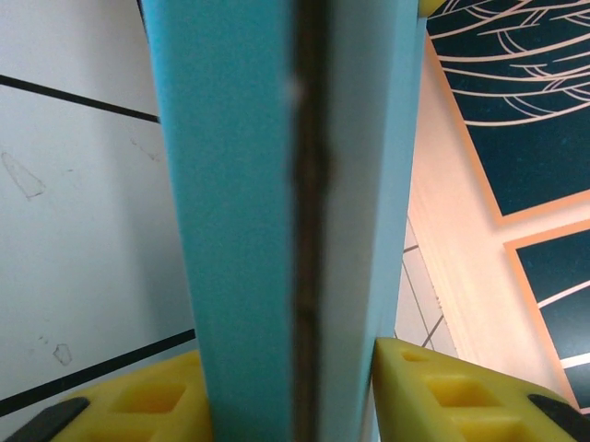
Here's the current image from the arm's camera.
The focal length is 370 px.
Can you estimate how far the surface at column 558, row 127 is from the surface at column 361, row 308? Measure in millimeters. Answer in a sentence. They're about 483 mm apart.
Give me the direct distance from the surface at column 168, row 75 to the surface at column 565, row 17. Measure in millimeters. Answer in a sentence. I get 546 mm.
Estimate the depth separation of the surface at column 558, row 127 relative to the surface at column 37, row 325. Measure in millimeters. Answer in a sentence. I'd say 322 mm.
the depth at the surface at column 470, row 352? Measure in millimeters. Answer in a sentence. The camera is 478 mm from the surface at column 470, row 352.
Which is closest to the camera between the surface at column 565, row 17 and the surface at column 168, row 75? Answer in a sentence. It looks like the surface at column 168, row 75 is nearer.
